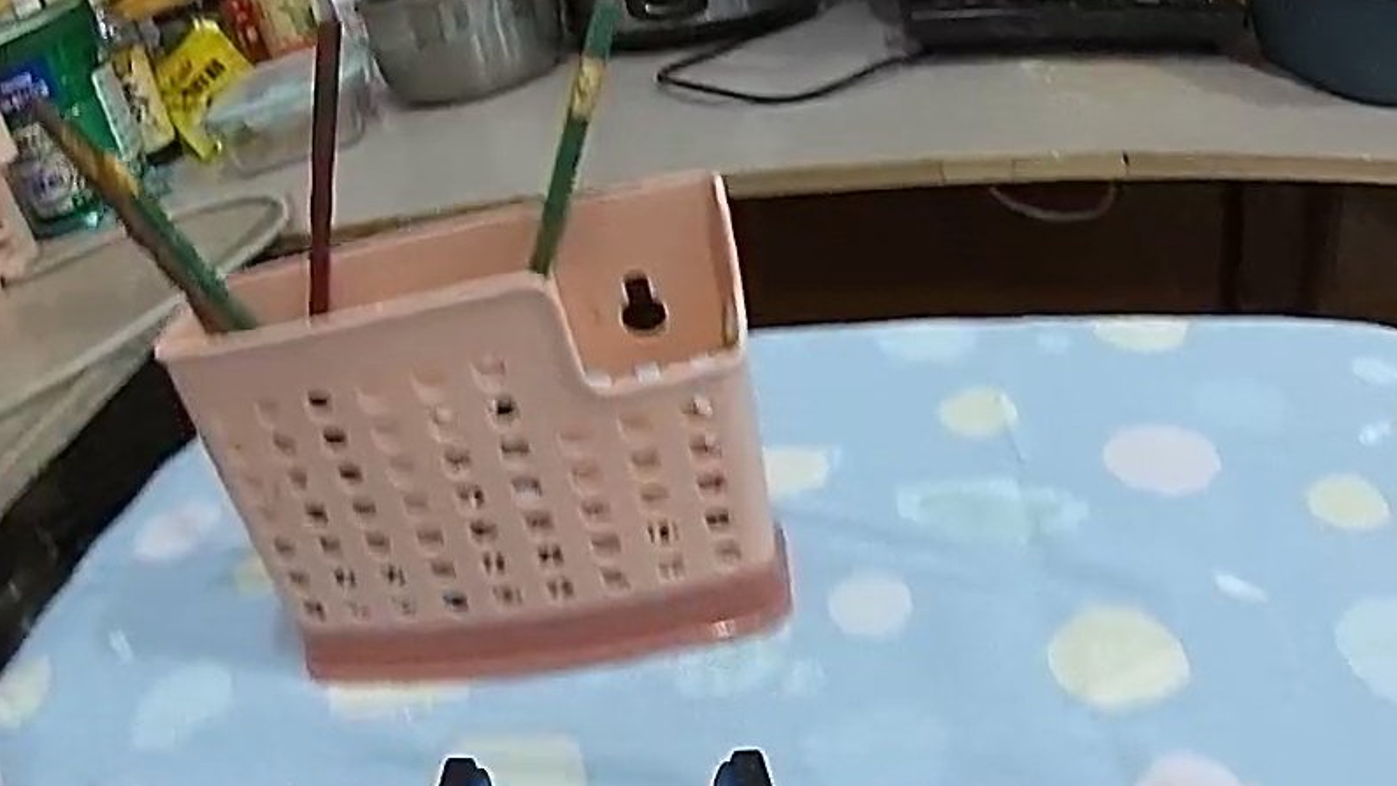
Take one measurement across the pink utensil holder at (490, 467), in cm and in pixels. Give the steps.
Physical span ≈ 16.0 cm
Edge pixels: (434, 226), (514, 675)
Span in the image = √((514 - 434)² + (675 - 226)²) = 456 px
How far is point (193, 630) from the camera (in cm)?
45.0
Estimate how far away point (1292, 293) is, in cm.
71.2
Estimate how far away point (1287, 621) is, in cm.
31.3
